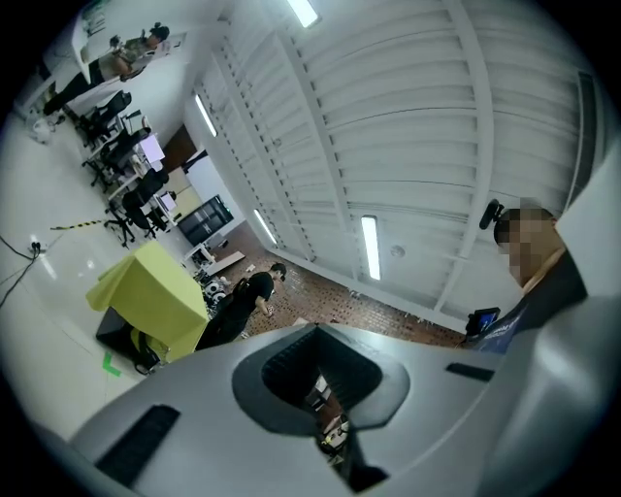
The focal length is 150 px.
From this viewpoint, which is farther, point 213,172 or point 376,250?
point 213,172

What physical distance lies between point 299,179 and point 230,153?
2.540 meters

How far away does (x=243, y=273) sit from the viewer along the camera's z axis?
192.86 inches

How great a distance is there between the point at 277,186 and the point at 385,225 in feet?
7.504

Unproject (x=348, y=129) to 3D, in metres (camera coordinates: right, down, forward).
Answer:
(0.426, -1.437, 1.448)

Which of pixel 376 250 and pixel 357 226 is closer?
pixel 376 250

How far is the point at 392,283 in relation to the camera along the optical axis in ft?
9.084

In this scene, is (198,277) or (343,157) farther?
(198,277)

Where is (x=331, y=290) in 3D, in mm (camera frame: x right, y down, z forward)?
(413, 938, 3260)

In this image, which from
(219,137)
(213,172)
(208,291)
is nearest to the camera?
(219,137)

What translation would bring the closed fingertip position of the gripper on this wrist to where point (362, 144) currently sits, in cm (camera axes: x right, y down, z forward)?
(57.8, -131.3, 137.8)

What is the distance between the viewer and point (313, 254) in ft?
13.800

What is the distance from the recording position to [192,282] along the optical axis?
108.8cm

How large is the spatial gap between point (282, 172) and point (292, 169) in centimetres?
32.1

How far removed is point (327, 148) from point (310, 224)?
1.832 m

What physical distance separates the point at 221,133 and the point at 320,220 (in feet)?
11.960

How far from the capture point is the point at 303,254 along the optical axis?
459.8 cm

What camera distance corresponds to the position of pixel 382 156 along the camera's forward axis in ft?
4.748

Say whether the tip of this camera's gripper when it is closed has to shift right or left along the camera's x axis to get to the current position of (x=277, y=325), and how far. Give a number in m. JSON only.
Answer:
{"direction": "left", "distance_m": 0.802}

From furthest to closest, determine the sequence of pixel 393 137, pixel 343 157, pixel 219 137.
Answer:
pixel 219 137
pixel 343 157
pixel 393 137

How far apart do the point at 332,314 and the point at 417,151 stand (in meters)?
2.921

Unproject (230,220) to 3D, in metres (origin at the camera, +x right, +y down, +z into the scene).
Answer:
(-5.328, -1.854, 8.672)

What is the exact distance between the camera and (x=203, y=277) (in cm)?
352.9

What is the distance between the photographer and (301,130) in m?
1.826

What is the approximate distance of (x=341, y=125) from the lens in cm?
146.5

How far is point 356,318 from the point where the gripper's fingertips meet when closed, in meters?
2.874

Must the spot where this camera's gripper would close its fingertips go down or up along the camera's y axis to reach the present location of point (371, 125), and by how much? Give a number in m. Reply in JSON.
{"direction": "up", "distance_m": 1.418}
